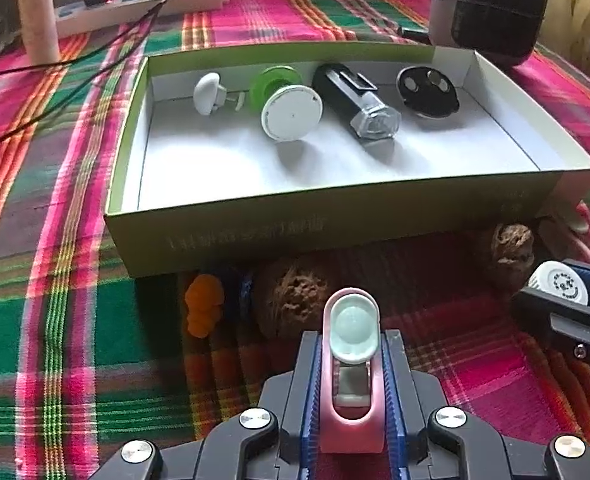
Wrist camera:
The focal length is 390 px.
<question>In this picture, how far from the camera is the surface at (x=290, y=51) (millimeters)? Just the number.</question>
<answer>235</answer>
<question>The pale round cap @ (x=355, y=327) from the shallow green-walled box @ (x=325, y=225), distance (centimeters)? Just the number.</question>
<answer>5.1</answer>
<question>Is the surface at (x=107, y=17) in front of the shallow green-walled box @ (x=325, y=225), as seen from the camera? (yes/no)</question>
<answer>No.</answer>
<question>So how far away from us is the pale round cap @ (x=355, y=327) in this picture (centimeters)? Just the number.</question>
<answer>11.1</answer>
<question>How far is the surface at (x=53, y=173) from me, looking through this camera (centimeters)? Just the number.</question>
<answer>19.7</answer>
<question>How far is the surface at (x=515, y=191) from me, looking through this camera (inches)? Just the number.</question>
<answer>6.3</answer>
